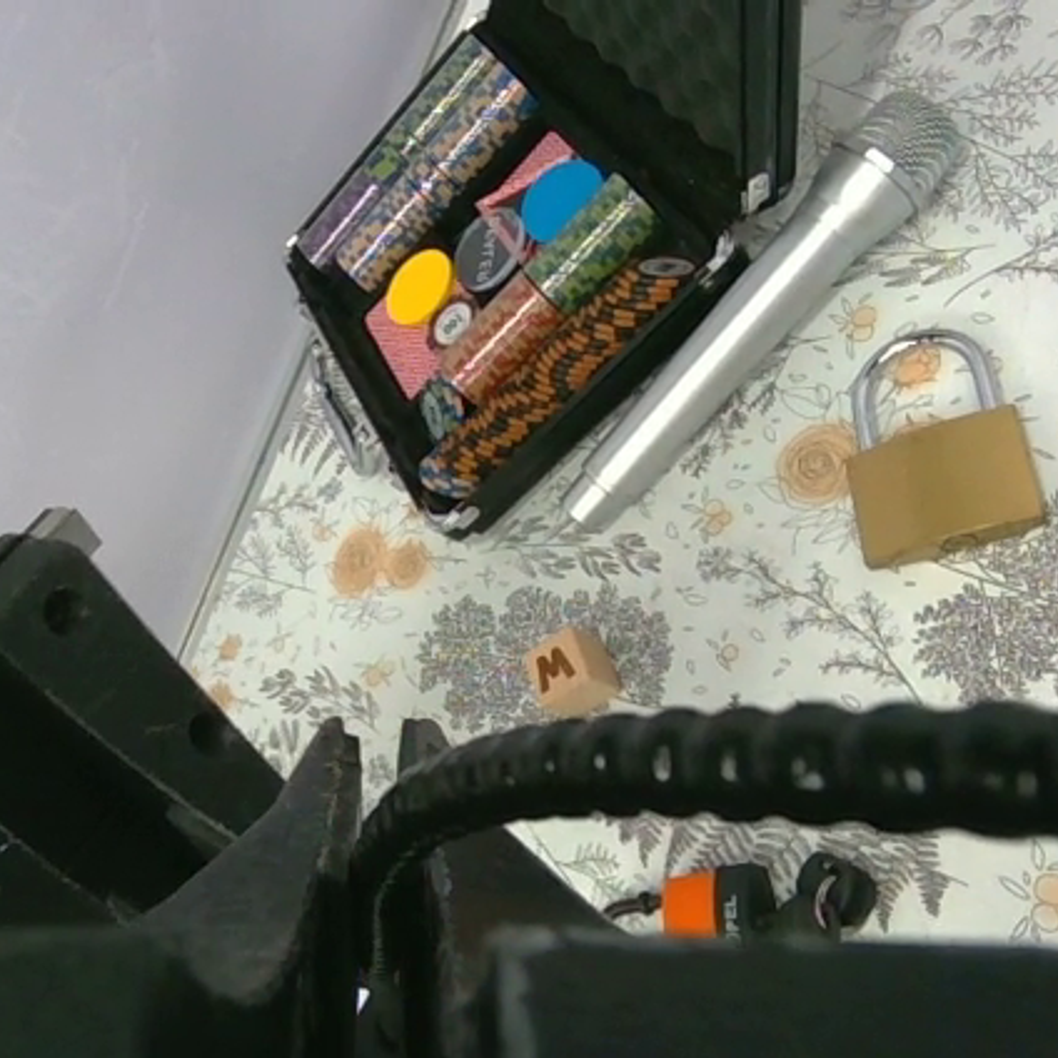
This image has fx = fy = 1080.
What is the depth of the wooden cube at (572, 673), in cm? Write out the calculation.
True size ≈ 4.0 cm
Edge pixels: (536, 698), (607, 651)
Size in pixels = sqrt((607 - 536)^2 + (698 - 651)^2) = 85 px
Depth = focal length * true size / size in pixels = 1080 * 4.0 / 85 = 50.8 cm
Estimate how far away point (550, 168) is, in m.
0.61
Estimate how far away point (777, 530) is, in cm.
48.4
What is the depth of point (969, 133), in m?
0.48
